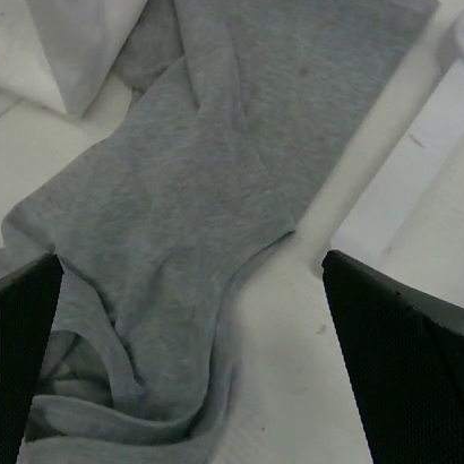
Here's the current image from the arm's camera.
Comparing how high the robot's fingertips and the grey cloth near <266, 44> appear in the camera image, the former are lower.
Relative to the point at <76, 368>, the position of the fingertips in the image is higher.
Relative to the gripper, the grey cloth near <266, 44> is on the right.
